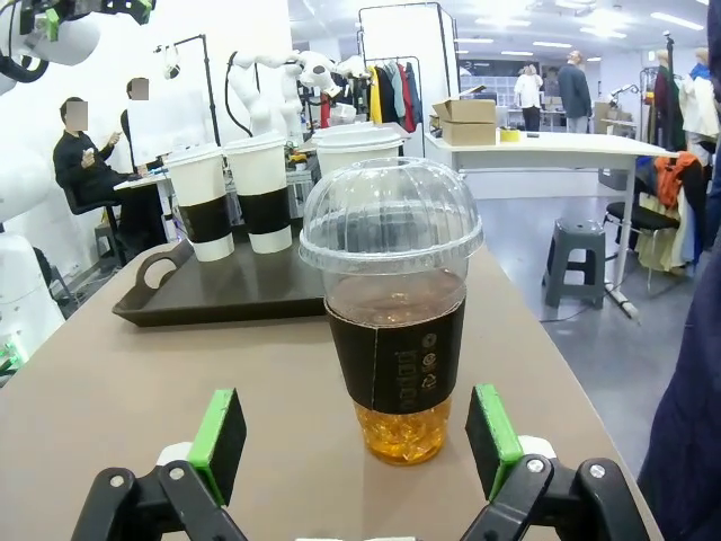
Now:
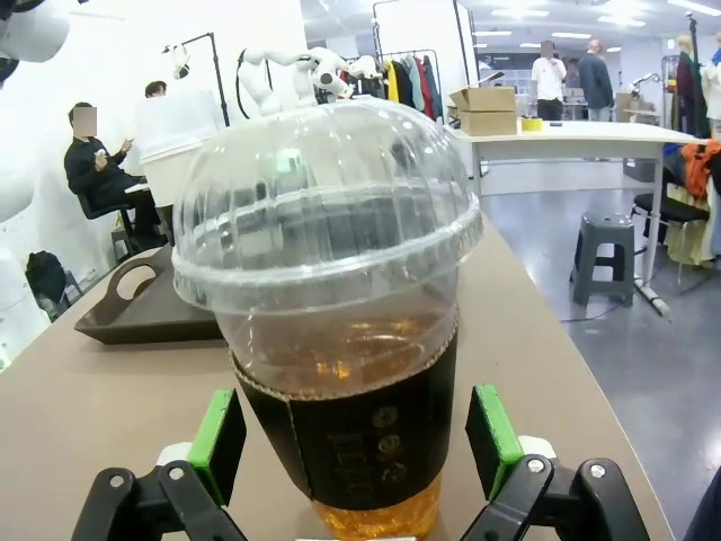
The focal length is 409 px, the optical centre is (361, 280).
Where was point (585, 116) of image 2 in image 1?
[563, 124]
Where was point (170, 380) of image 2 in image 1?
[213, 353]
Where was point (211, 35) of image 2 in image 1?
[203, 37]
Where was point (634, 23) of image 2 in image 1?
[616, 34]
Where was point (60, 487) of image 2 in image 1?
[124, 443]
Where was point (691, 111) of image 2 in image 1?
[666, 123]
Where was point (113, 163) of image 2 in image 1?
[100, 160]
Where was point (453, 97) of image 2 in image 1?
[436, 107]
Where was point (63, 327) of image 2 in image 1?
[93, 312]
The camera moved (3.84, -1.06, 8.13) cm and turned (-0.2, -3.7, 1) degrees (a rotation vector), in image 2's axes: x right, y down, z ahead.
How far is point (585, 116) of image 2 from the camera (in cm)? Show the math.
In image 1: (563, 124)
Lens distortion: too large to triangulate
Depth ≈ 488.6 cm
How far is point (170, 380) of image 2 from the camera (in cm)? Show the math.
In image 1: (213, 353)
Lens distortion: too large to triangulate
Depth ≈ 30.4 cm
